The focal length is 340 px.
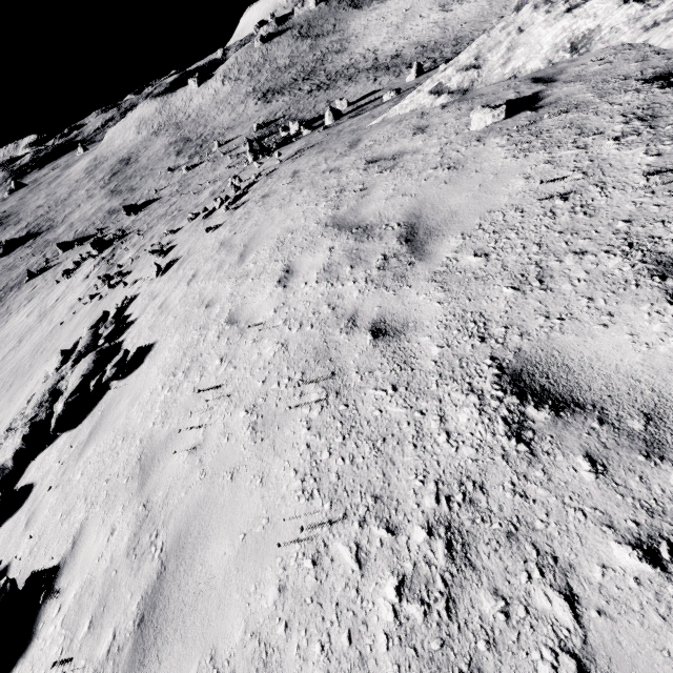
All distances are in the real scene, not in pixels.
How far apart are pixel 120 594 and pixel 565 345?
12.8ft

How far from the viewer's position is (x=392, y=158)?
6039 millimetres

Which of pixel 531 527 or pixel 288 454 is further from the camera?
pixel 288 454

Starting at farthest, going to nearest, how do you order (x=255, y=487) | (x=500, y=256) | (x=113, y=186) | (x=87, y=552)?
(x=113, y=186) → (x=87, y=552) → (x=500, y=256) → (x=255, y=487)

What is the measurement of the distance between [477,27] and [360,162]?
4883 centimetres

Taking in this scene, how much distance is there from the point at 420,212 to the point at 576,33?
475 centimetres

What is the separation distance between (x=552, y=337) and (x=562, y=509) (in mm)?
1057

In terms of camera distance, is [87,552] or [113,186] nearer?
[87,552]

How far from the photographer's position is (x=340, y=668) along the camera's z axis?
1.63 m

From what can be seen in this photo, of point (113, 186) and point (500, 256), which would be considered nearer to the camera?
point (500, 256)

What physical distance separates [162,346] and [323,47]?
3708 inches

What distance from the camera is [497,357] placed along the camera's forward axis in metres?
2.29

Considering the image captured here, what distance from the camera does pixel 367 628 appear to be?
66.2 inches

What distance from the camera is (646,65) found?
3971 millimetres

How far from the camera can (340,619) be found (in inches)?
69.5

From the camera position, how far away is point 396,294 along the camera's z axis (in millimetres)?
3295

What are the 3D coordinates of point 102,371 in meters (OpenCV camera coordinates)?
(-5.46, 0.82, 7.85)

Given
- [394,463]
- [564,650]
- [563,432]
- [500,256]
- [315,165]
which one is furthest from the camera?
[315,165]

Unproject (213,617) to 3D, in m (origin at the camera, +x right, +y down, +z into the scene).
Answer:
(-0.78, 1.79, 2.14)

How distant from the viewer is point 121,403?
224 inches

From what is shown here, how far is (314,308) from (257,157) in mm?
30565

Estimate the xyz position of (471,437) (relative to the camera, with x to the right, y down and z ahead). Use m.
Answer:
(0.81, 0.61, 2.03)

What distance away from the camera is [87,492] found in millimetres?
4352
